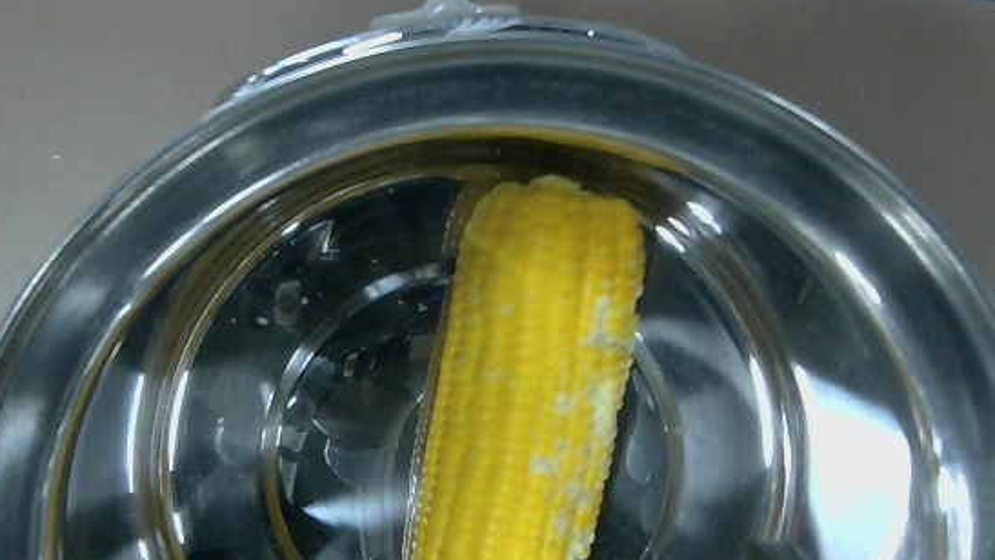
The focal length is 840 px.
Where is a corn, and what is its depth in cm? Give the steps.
Location: (541, 322)
Edges: (430, 426), (607, 460)
Size in pixels = sqrt((607 - 430)^2 + (460 - 426)^2) = 180 px
Real size: about 4.8 cm
Depth = focal length * real size / size in pixels = 840 * 4.8 / 180 = 22.4 cm
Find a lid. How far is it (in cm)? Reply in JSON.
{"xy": [204, 377], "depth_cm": 24.9}
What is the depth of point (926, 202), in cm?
31.0
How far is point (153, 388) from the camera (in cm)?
23.0
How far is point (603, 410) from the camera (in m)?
0.220
